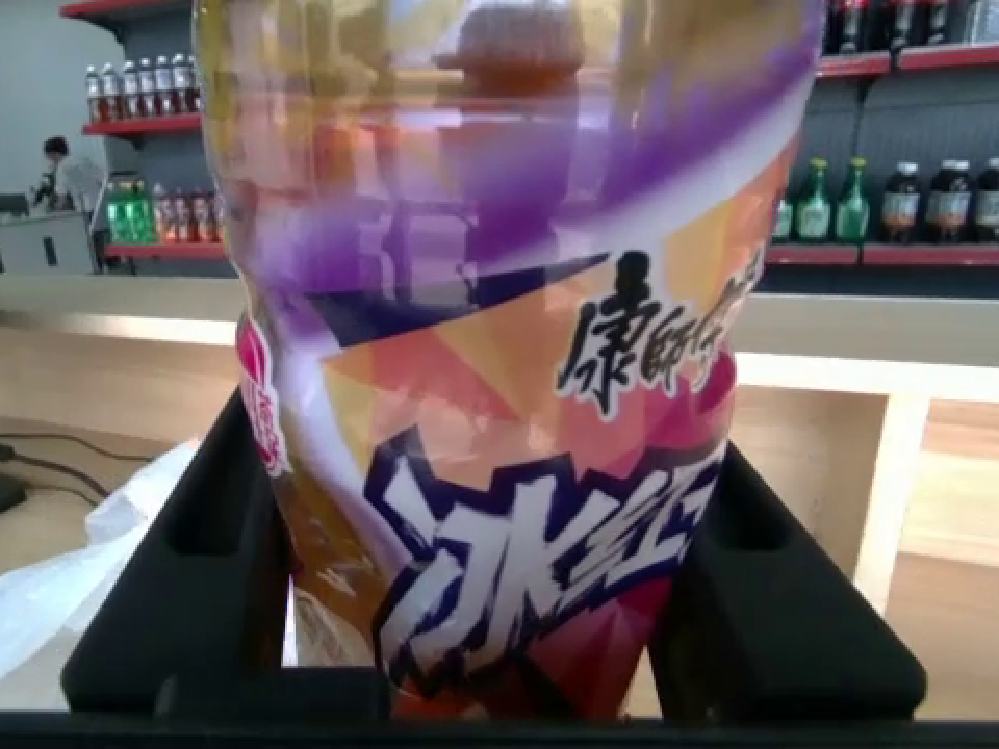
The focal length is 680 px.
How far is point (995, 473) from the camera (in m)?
0.413
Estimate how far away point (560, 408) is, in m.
0.065
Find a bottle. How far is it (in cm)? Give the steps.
Position in the image: (995, 196)
Edge pixels: (993, 243), (998, 159)
Size in pixels = √((998 − 993)² + (243 − 159)²) = 84 px
True size ≈ 18.1 cm
Distance from the camera = focal length × true size / size in pixels = 680 × 18.1 / 84 = 146.5 cm
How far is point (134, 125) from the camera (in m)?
2.083
